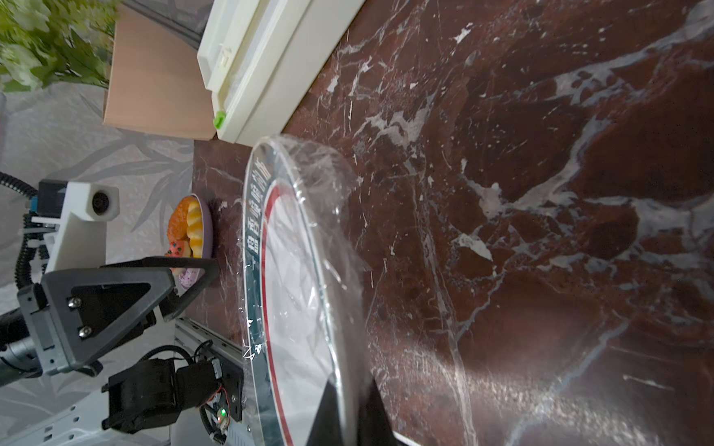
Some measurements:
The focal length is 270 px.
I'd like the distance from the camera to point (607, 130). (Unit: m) 0.162 metres
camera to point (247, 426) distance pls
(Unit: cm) 40.7 centimetres
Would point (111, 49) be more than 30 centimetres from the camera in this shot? yes
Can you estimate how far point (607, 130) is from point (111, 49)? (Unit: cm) 66.6 centimetres
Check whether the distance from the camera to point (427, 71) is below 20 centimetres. no
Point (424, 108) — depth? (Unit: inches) 9.7 inches
